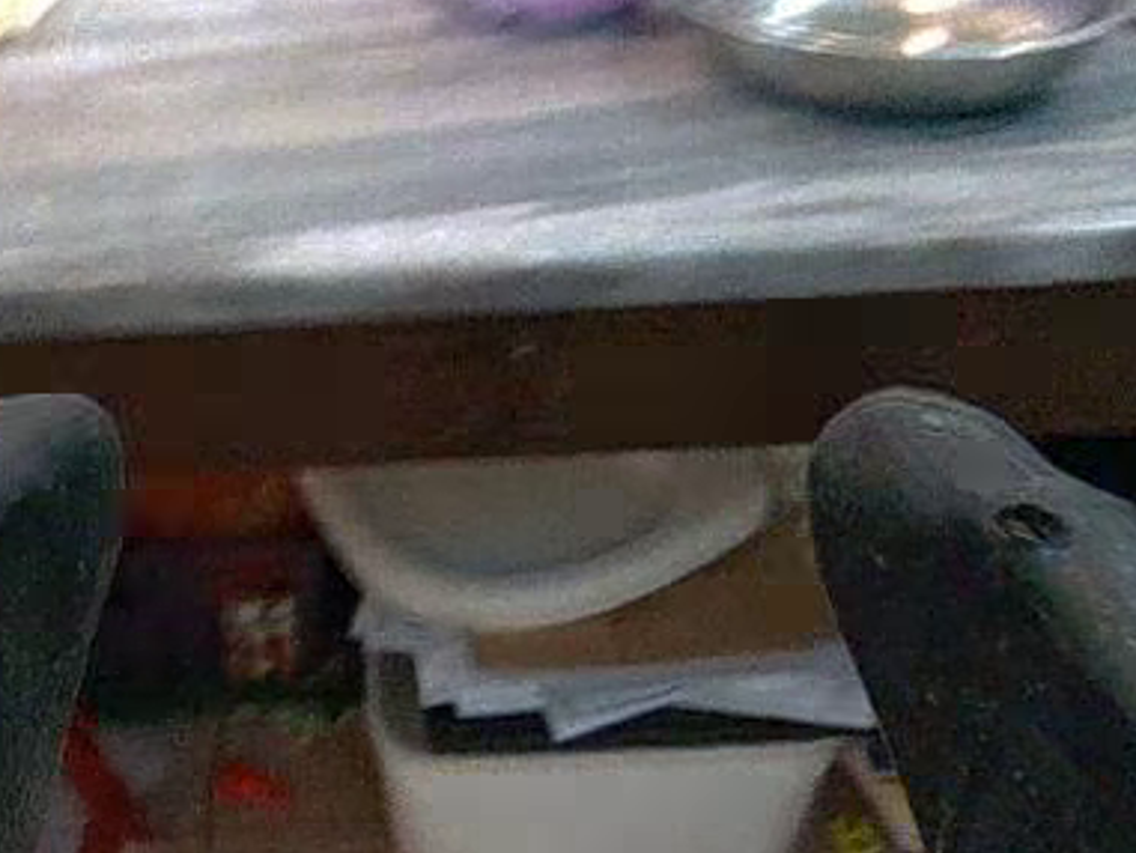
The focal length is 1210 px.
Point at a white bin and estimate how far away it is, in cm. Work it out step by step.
Pixel: (687, 824)
Opposite edges: (381, 781), (791, 847)
Apparent size = √((791 - 381)² + (847 - 781)²) = 415 px
Actual size ≈ 31.0 cm
Depth = focal length · actual size / apparent size = 1210 · 31.0 / 415 = 90.4 cm
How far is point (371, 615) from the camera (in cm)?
83.3
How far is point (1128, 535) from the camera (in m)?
0.072
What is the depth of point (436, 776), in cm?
81.5
